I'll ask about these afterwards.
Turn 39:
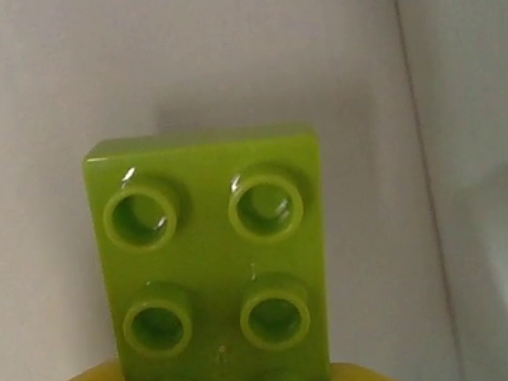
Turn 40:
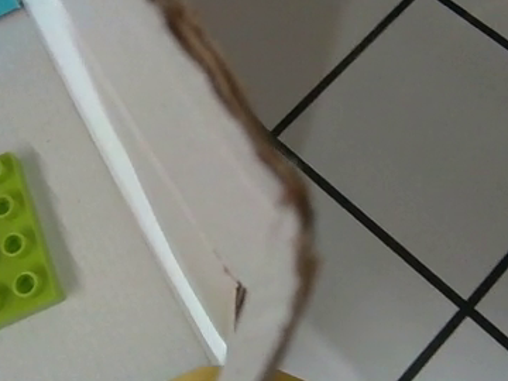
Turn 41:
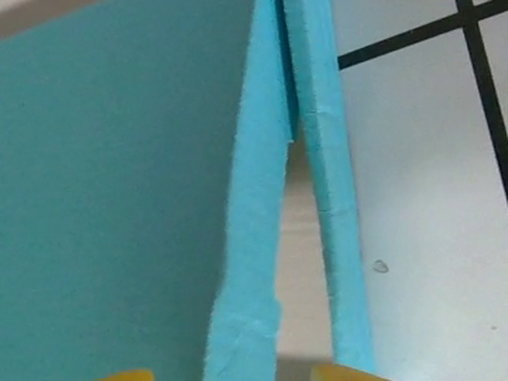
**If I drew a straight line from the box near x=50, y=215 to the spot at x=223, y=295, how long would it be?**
about 60 mm

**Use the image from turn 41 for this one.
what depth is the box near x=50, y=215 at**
about 144 mm

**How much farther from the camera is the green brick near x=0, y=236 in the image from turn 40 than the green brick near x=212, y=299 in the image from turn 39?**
132 mm

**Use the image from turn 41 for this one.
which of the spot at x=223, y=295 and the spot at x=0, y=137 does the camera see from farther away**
the spot at x=0, y=137

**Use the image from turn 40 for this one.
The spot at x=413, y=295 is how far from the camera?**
about 213 mm

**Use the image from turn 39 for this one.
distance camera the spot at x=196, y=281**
about 77 mm

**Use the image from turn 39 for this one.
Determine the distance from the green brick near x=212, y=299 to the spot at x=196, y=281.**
about 3 mm

